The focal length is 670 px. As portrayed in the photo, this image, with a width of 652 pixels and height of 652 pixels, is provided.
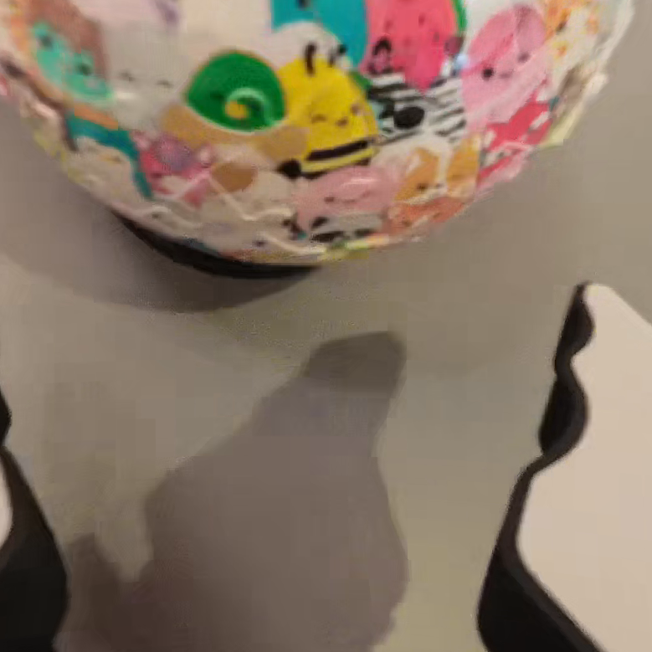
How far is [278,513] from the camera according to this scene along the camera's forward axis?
16.5 centimetres

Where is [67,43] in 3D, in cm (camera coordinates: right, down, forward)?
(-3.6, -3.9, 9.1)

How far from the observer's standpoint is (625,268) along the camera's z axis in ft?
0.713

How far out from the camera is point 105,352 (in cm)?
16.6

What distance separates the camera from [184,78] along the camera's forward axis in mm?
89

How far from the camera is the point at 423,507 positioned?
0.176 meters

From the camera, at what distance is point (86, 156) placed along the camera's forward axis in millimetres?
109

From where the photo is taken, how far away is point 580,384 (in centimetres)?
9.7

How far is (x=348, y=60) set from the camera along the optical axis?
8.7cm

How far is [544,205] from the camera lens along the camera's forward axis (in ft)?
0.713
